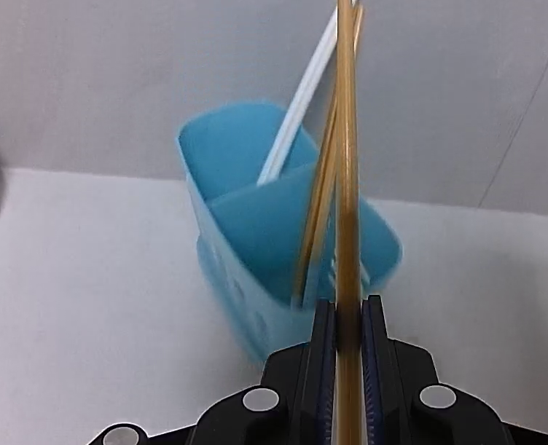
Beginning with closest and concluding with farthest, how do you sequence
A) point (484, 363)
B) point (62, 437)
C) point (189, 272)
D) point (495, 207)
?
point (62, 437) < point (484, 363) < point (189, 272) < point (495, 207)

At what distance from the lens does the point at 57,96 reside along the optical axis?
35.3cm

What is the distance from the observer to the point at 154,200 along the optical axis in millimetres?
410

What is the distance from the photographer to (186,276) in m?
0.36

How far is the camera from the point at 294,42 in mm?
298

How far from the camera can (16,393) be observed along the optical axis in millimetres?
290

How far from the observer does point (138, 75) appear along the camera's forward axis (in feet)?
1.09

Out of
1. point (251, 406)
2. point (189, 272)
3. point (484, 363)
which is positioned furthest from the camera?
point (189, 272)

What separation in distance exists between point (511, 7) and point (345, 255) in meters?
0.24

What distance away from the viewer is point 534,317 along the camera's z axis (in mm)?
337

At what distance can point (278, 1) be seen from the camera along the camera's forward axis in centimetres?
27.5

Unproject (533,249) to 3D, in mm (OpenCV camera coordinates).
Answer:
(249, 28, 382)

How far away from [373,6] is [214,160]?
0.15m

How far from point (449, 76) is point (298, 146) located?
0.422 feet

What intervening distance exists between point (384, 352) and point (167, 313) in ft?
0.90

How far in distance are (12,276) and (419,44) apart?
385 mm

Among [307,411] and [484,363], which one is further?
[484,363]

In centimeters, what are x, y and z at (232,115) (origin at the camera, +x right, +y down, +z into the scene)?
(-2.9, -7.1, 29.5)

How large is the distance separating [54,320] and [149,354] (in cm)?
8.9

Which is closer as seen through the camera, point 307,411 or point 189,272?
point 307,411

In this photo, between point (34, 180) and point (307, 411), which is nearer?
point (307, 411)

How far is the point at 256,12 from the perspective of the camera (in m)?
0.28

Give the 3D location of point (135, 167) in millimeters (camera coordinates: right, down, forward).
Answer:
(-133, -51, 413)
